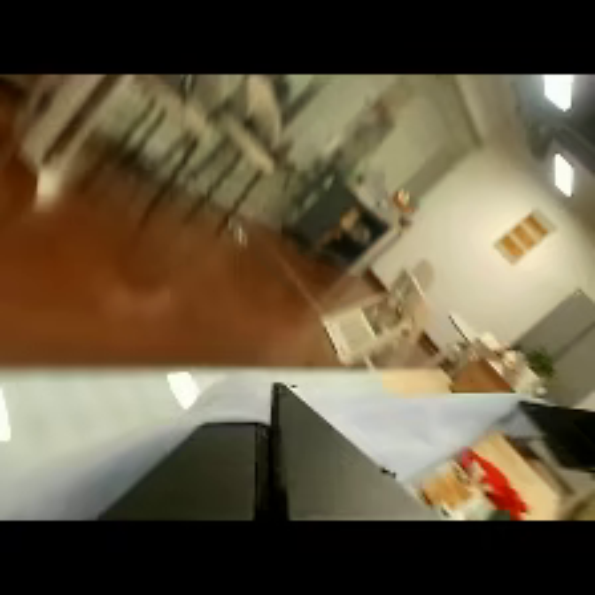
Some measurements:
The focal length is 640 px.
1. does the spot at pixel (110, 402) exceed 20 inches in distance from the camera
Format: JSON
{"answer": true}
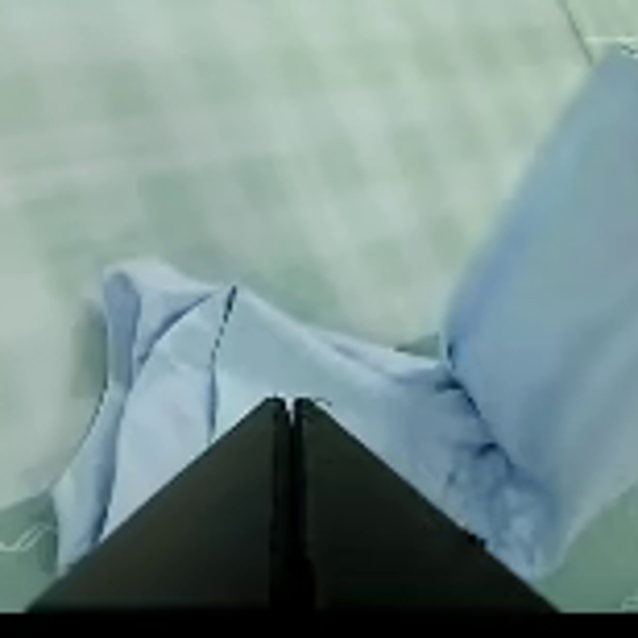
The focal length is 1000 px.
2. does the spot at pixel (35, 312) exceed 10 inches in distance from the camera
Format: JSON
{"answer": true}
